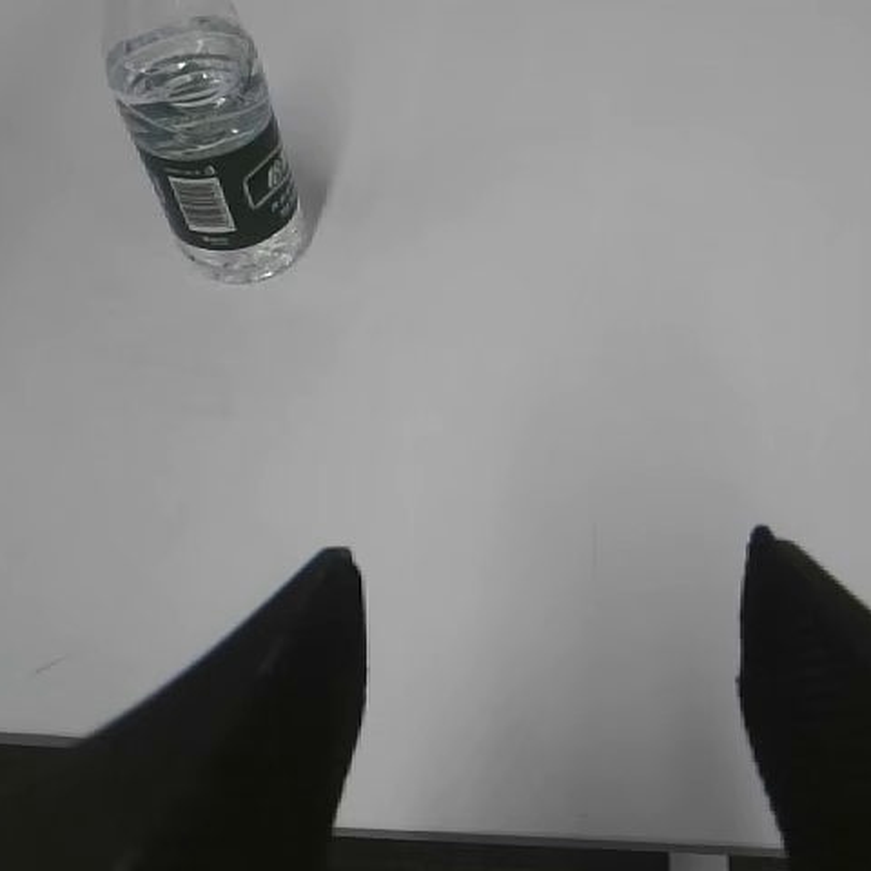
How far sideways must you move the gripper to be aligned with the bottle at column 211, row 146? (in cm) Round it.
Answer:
14 cm to the left
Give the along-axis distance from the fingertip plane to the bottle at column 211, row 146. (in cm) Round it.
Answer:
29 cm
